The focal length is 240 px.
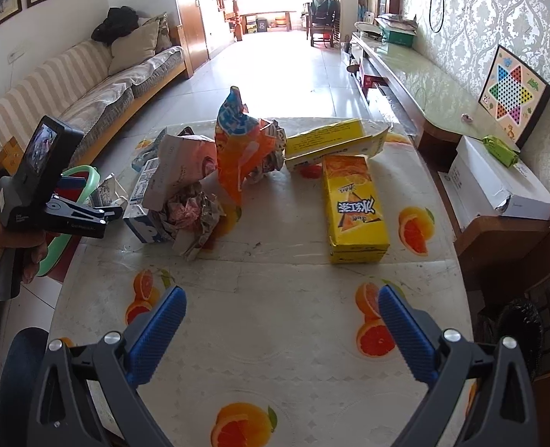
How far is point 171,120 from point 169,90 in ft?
2.388

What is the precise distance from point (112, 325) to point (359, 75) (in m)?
1.767

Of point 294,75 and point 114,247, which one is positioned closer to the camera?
point 114,247

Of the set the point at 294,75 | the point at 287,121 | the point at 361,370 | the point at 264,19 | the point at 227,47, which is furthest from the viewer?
the point at 264,19

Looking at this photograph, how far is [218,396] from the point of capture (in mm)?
168

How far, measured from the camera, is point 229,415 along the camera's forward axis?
15.6cm

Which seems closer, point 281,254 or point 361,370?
point 361,370

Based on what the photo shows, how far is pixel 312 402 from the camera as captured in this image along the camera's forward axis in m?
0.161

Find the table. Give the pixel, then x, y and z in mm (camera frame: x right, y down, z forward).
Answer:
(284, 286), at (10, 63, 229)

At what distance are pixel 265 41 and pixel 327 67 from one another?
1685 mm

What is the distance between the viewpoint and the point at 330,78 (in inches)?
64.35

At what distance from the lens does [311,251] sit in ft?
0.820

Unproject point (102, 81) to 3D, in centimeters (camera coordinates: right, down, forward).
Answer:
(-147.6, -118.1, 131.9)

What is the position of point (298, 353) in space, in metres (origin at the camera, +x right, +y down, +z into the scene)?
(0.020, 0.117, 0.189)

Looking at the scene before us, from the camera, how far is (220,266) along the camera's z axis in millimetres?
249

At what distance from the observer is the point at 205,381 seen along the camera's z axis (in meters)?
0.177

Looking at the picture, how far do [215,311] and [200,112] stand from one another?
1.520 m

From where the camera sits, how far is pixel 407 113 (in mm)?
665
